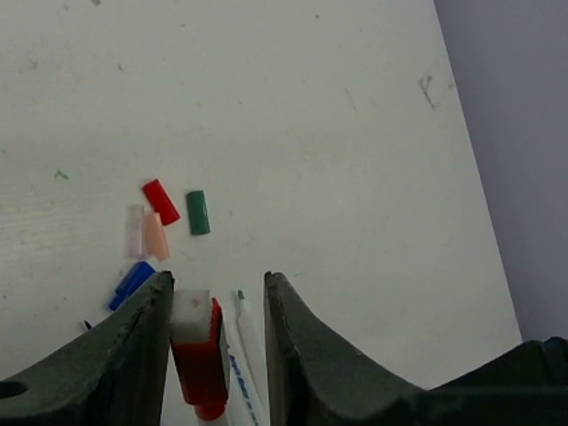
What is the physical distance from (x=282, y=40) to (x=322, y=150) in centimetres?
10.7

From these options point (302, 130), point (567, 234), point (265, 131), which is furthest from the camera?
point (567, 234)

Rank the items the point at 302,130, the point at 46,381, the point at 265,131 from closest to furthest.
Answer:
the point at 46,381, the point at 265,131, the point at 302,130

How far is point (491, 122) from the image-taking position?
75.2 cm

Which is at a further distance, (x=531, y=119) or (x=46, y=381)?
(x=531, y=119)

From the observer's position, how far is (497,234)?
768 mm

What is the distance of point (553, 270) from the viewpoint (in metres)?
0.73

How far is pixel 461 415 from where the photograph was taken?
34 millimetres

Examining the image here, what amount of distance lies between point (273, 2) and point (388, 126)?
18.9 cm

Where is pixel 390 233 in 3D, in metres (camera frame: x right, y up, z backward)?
(0.108, -0.020, -0.539)

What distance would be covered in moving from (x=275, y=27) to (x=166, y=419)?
13.32 inches

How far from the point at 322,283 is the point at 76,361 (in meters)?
0.38

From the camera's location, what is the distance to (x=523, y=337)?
76.5cm

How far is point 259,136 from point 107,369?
0.36 m

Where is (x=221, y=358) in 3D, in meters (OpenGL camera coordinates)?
(-0.015, -0.035, -0.126)

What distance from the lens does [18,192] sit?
28.1 centimetres

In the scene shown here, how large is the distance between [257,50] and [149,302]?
1.213ft

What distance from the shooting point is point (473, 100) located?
765mm

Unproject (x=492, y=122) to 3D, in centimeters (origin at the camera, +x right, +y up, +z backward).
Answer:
(29.6, 13.0, -75.2)

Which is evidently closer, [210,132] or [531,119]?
[210,132]

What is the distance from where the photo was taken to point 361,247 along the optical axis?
1.635 ft

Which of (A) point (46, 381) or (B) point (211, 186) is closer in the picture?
(A) point (46, 381)

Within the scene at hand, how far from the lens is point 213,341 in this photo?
0.403 ft
